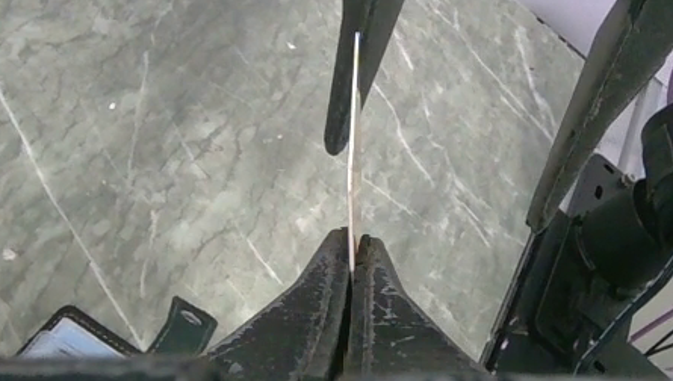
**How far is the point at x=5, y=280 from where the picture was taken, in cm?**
Close to 29.3 cm.

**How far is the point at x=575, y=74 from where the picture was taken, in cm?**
Close to 59.7 cm.

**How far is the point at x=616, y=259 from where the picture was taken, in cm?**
Close to 42.3 cm.

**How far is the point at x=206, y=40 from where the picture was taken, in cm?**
Close to 41.5 cm.

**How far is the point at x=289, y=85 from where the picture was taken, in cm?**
Close to 42.6 cm.

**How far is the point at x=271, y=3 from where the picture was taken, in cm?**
Close to 45.9 cm.

